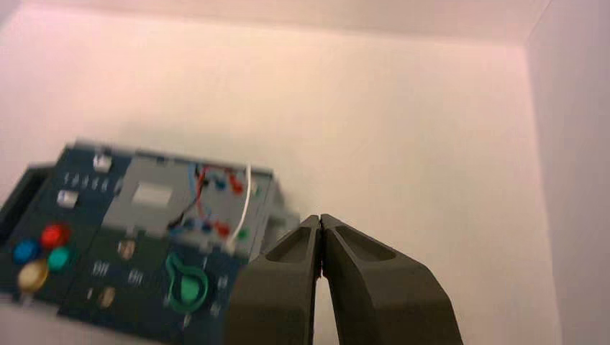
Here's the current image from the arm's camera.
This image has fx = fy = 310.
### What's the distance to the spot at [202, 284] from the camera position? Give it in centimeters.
~32.6 cm

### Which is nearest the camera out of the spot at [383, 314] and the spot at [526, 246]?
the spot at [383, 314]

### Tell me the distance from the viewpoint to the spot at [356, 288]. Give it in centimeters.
~8.1 cm

